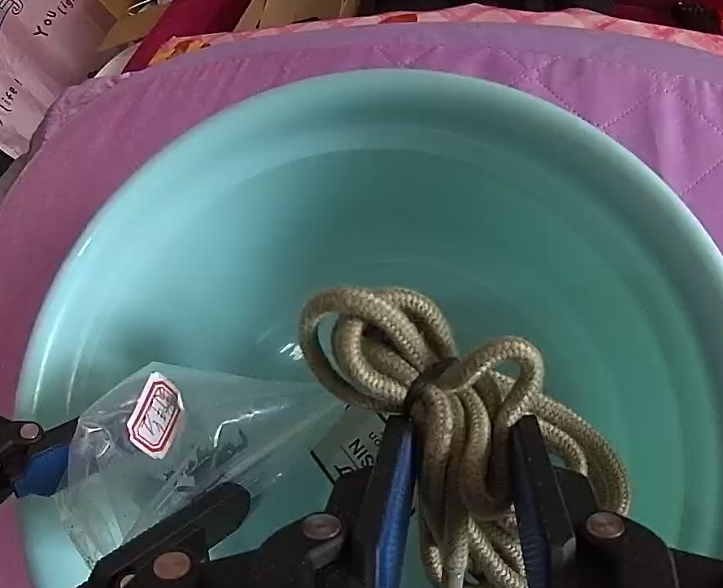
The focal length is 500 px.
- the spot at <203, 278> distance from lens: 8.8 in
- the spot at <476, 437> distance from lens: 4.3 in
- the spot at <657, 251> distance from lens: 4.9 in
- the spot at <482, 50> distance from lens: 11.2 in
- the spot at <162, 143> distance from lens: 13.3 in
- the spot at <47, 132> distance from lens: 15.5 in
